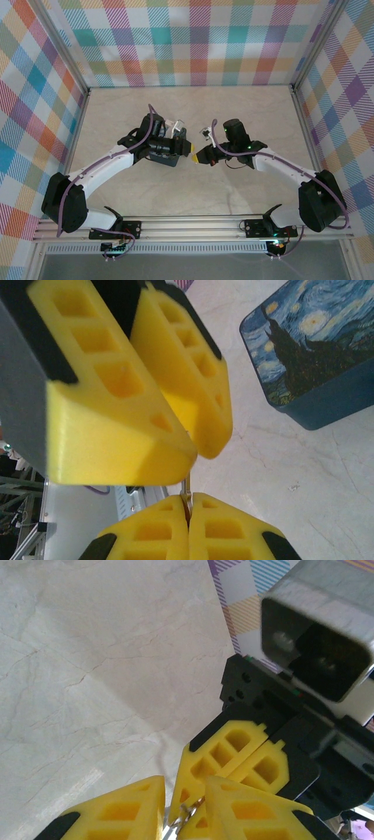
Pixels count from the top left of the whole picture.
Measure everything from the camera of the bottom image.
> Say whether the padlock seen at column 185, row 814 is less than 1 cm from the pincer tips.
No.
